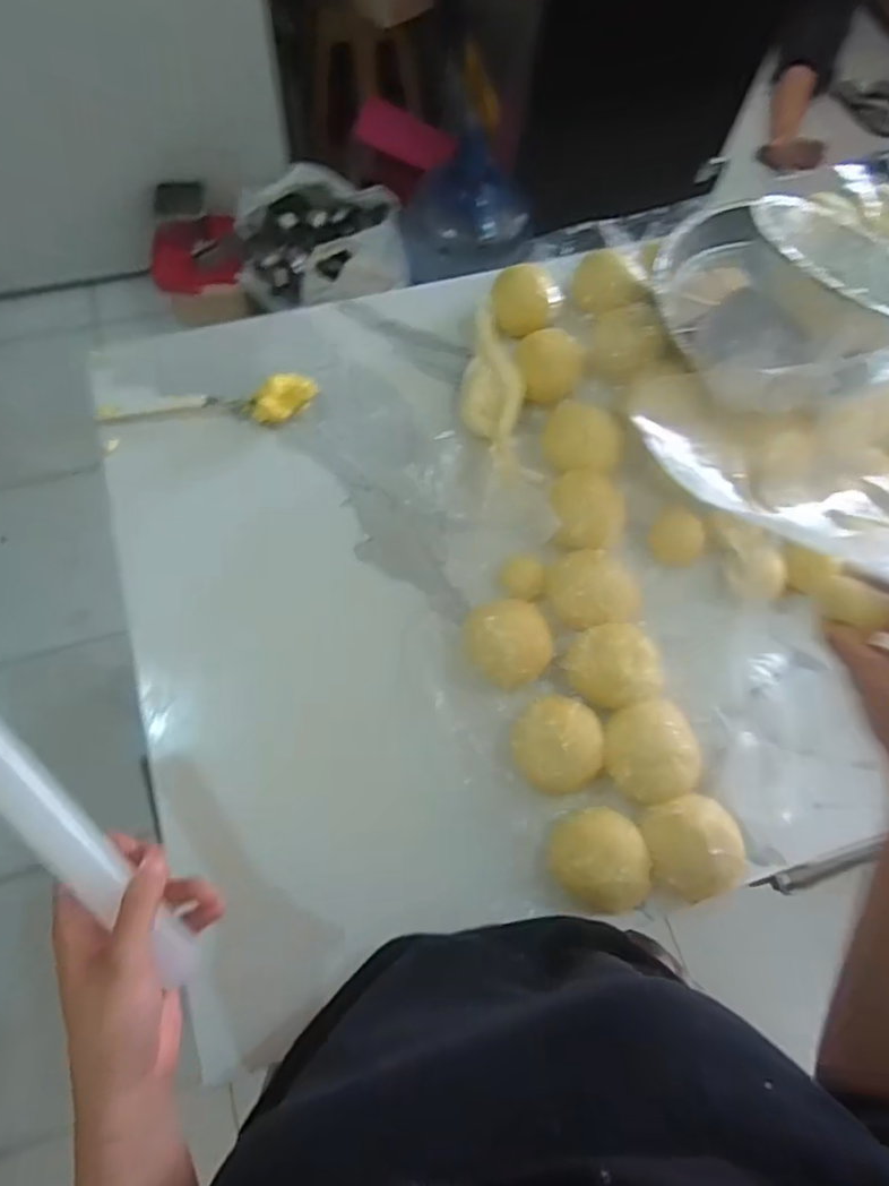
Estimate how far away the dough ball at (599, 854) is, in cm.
46.0
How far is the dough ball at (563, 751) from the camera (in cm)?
48.5
